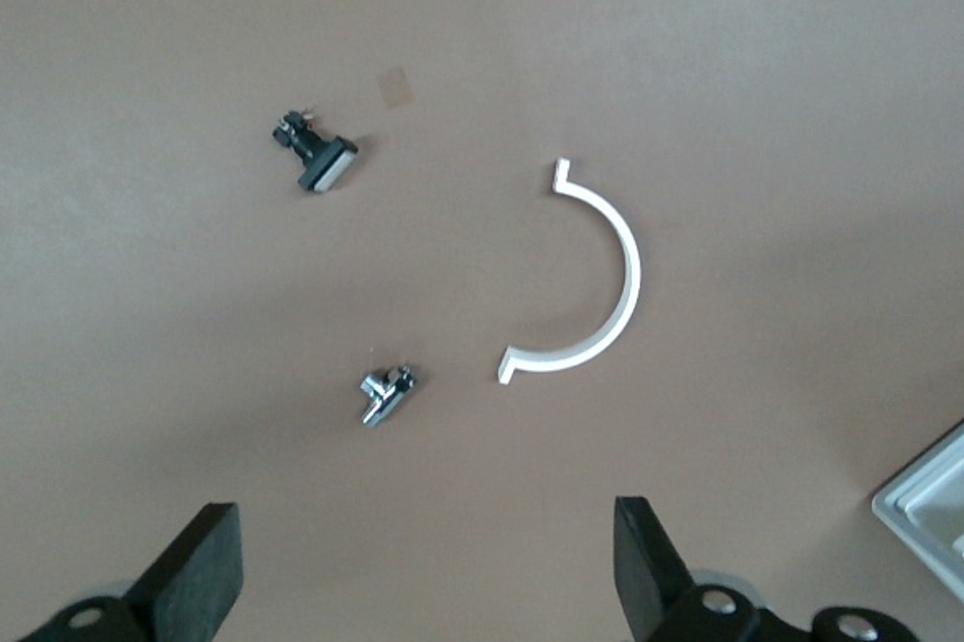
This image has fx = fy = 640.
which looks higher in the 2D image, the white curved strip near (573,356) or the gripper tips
In the 2D image, the white curved strip near (573,356) appears higher than the gripper tips.
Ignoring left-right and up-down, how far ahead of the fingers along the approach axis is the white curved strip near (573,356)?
Still 37.8 centimeters.
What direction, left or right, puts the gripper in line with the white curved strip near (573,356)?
Right.
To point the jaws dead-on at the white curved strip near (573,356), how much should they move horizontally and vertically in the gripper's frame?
It's 9.7 centimeters right and 4.1 centimeters down.
